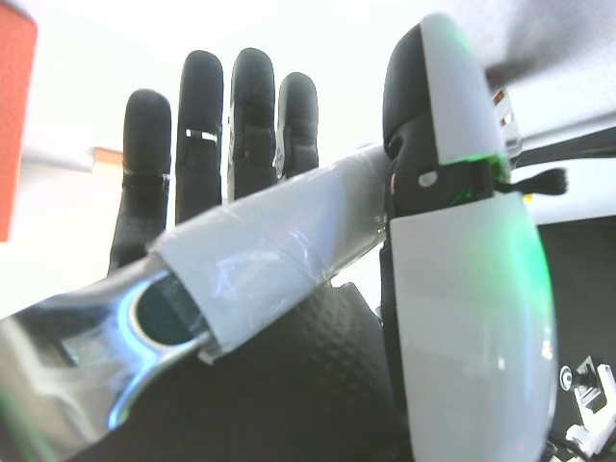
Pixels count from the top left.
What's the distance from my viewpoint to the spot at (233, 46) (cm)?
15.1 centimeters
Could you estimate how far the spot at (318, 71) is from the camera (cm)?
16.8 centimeters
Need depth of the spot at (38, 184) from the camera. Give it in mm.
289 millimeters
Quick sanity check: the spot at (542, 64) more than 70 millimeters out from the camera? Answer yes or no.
yes
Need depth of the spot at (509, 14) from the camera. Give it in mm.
131 millimeters
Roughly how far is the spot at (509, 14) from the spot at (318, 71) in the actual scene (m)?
0.093 meters
